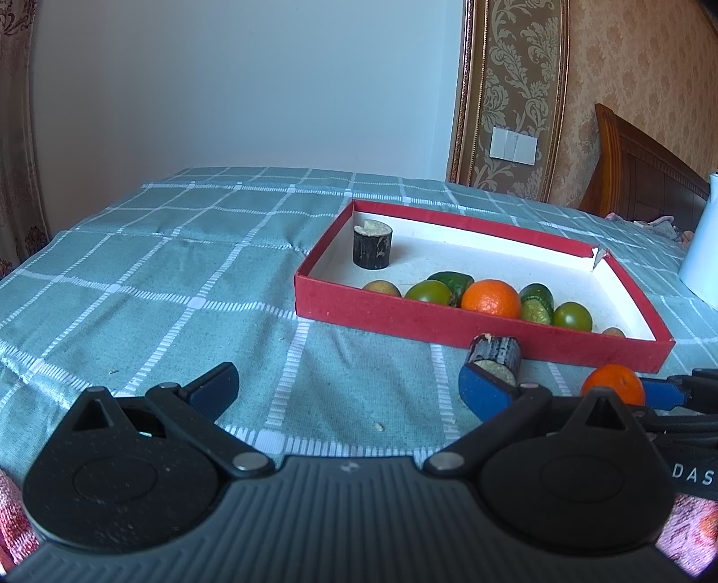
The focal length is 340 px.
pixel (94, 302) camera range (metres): 0.221
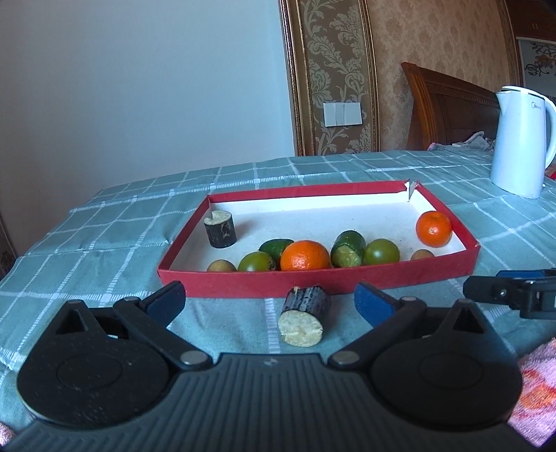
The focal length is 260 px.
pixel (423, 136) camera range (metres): 0.998
